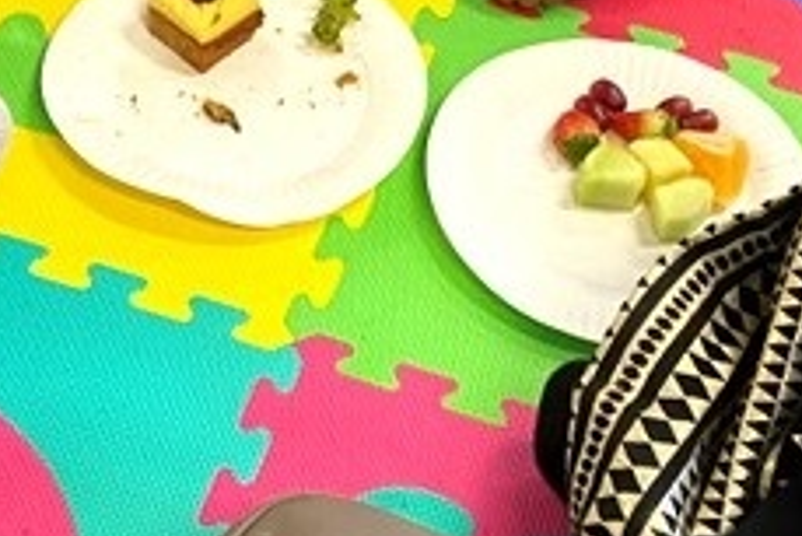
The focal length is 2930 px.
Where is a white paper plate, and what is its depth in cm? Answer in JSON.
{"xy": [260, 82], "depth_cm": 169.6}
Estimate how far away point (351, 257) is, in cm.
163.9
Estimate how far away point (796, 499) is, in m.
1.329
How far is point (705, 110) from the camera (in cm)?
168.7
